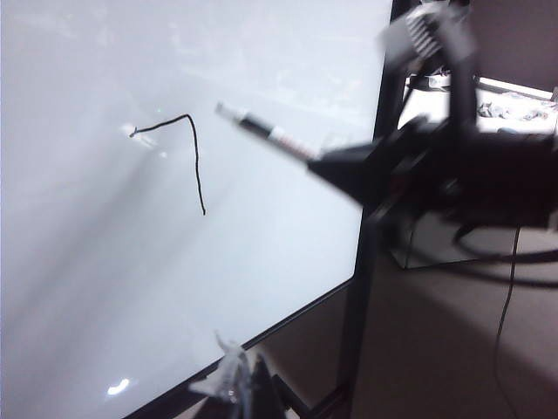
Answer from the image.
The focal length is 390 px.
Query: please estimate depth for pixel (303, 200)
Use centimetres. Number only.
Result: 54.3
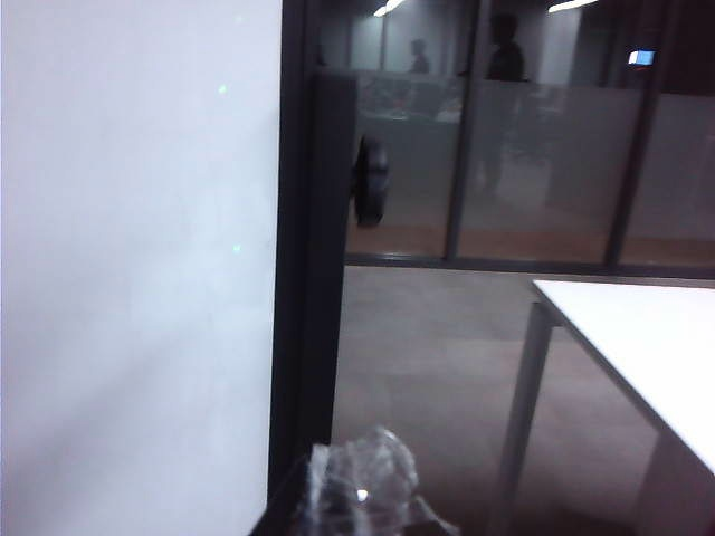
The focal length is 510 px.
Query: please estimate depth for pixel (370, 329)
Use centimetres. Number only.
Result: 247.7
